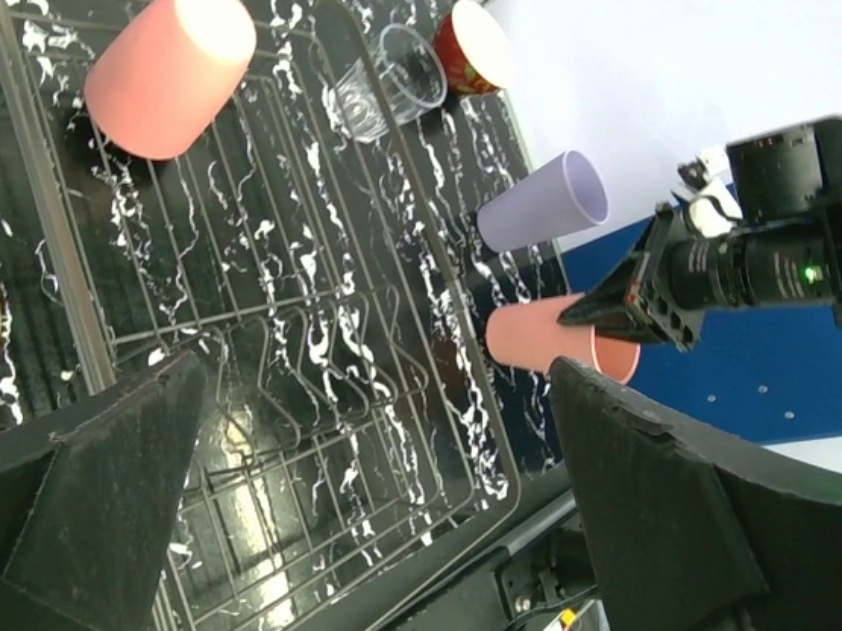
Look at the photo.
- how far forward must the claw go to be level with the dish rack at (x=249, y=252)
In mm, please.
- 240 mm.
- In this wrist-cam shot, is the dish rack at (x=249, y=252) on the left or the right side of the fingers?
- Left.
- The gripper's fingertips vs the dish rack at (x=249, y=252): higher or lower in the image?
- Lower.
